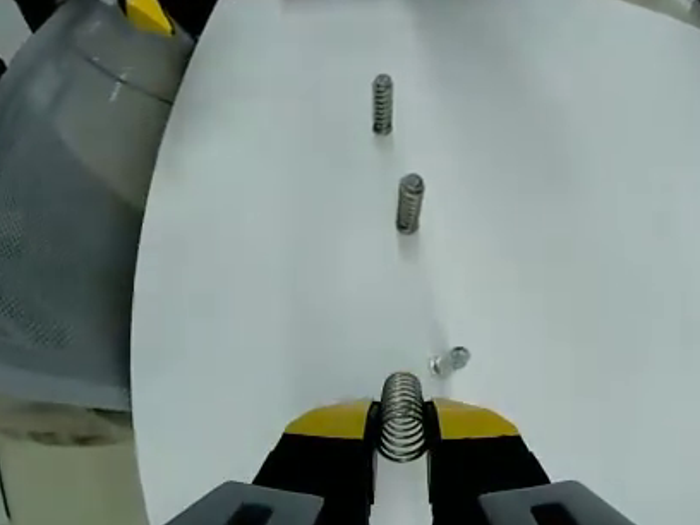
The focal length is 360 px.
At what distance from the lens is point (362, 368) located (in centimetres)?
22.8

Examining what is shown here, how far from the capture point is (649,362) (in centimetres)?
20.3

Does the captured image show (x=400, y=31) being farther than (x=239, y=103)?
Yes

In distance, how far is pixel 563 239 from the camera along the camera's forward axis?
247 millimetres

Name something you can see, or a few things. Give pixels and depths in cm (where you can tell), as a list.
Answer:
- mesh chair (55,203)
- bare pin (457,361): 17.0 cm
- spring (402,417): 11.3 cm

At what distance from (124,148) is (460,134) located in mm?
372

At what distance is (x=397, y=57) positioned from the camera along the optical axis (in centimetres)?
33.4

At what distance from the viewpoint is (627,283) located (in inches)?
8.97

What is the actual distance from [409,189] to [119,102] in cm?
36.1

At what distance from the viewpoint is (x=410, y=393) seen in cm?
12.6

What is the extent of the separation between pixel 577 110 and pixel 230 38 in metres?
0.41

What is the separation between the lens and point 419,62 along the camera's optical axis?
0.33 meters

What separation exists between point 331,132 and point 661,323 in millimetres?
325

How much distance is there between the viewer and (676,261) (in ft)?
0.75

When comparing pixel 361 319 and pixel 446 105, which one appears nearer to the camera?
pixel 361 319

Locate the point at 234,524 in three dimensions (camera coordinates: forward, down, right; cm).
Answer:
(5.1, 4.7, -2.3)

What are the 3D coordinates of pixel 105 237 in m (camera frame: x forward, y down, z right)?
(0.322, -0.022, -0.261)

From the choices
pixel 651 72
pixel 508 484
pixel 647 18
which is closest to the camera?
pixel 508 484
